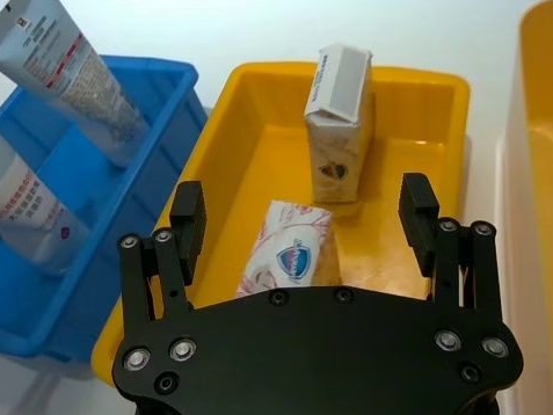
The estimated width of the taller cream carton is 0.035 m.
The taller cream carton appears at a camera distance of 0.270 m.
